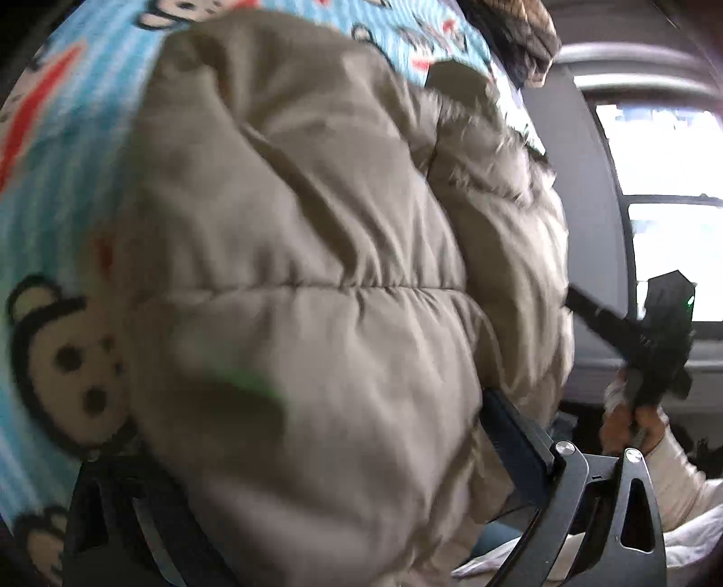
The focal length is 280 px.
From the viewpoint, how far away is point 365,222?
6.1 cm

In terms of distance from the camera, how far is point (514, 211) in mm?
118

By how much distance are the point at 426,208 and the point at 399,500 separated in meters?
0.08

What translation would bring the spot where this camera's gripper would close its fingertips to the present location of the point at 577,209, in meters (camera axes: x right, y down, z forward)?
(0.932, -0.465, 0.764)

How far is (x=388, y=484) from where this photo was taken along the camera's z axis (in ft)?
0.17

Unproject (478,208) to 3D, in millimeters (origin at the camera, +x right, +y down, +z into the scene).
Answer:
(48, -42, 104)

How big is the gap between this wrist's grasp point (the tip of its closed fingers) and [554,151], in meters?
1.38

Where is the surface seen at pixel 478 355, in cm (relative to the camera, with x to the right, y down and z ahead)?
(4.4, 1.8, 10.0)

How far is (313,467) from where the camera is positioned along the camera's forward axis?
0.04 metres

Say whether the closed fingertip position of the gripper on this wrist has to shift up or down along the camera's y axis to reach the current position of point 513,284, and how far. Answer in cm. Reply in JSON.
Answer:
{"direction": "up", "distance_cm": 4.4}

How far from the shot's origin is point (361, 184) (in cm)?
6.1

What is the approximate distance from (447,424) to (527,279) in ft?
0.26

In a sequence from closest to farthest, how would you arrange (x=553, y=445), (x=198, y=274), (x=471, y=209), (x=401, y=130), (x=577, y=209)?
(x=198, y=274)
(x=553, y=445)
(x=401, y=130)
(x=471, y=209)
(x=577, y=209)

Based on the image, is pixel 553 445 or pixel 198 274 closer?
pixel 198 274

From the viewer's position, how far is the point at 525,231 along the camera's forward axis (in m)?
0.12

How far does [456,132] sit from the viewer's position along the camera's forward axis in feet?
0.34

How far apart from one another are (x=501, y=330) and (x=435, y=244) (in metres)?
0.05

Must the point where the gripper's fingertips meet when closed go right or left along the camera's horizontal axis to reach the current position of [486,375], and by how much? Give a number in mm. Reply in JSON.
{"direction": "right", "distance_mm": 50}

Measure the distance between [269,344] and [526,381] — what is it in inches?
4.99

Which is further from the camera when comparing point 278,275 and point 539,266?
point 539,266

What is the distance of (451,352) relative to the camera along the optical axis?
0.250ft

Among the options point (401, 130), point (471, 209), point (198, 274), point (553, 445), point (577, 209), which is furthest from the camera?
point (577, 209)

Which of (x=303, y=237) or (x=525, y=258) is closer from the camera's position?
(x=303, y=237)

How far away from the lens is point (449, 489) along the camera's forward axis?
0.253ft

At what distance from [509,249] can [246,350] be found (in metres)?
0.11

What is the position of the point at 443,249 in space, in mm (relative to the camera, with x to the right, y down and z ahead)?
(26, -19, 88)

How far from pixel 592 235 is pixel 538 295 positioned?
1.22 meters
